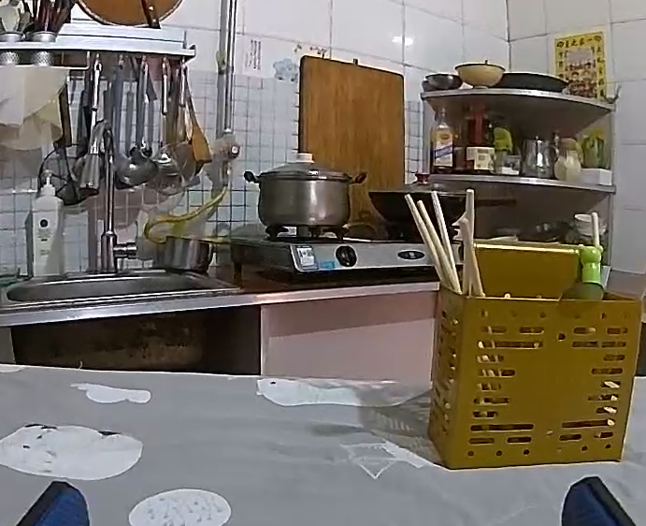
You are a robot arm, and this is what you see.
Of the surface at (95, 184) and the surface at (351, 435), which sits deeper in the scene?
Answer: surface at (95, 184)
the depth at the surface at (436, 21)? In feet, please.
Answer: 7.1
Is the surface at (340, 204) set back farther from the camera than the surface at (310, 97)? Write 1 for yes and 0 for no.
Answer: 0
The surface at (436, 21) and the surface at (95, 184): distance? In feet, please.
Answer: 4.9
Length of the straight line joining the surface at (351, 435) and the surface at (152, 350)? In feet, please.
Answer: 2.7
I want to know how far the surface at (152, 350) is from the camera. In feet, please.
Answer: 3.8
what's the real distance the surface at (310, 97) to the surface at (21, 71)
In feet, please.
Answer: 3.1
